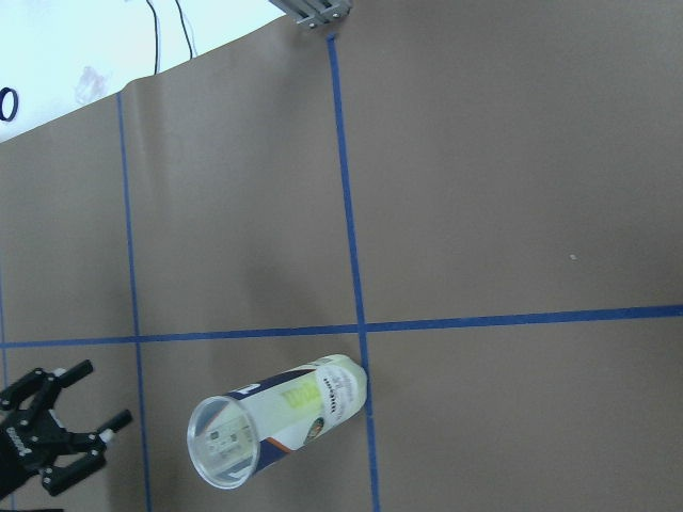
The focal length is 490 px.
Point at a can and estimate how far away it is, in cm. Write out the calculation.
Location: (261, 418)
Edge pixels: (256, 382), (297, 448)
Span in the image = sqrt((297 - 256)^2 + (448 - 382)^2) = 78 px
Real span ≈ 7.0 cm
Distance from the camera = focal length * real span / span in the image = 490 * 7.0 / 78 = 44.0 cm
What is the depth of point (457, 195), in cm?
52.6
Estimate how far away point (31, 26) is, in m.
1.098
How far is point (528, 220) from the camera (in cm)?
49.1
